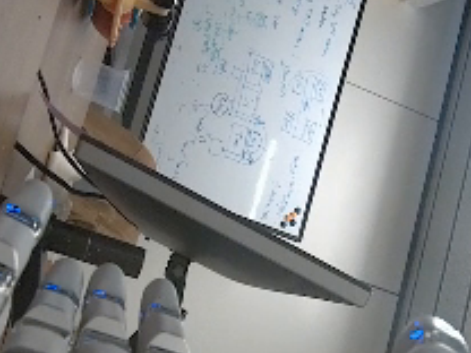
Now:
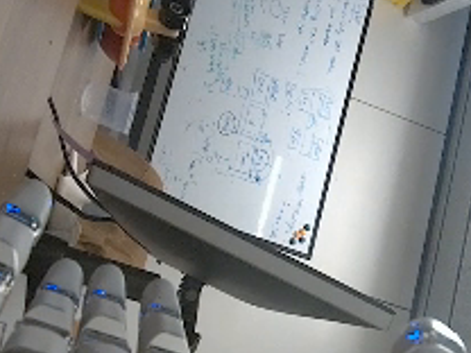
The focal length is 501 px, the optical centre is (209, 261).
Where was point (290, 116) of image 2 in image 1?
[284, 98]
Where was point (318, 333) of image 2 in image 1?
[304, 312]
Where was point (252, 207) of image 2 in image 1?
[245, 188]
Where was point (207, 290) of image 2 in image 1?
[194, 268]
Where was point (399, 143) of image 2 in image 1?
[392, 129]
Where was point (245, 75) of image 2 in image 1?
[240, 56]
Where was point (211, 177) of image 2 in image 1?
[205, 158]
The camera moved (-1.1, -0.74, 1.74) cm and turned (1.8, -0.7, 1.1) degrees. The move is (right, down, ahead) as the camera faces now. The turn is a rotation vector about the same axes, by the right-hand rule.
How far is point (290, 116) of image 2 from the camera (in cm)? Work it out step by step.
Match in image 1: (284, 98)
Lens distortion: small, but non-square pixels can throw off triangulation
Depth by eye ≈ 217.7 cm
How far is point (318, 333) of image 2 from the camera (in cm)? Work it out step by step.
Match in image 1: (304, 312)
Lens distortion: small, but non-square pixels can throw off triangulation
Depth by eye ≈ 240.7 cm
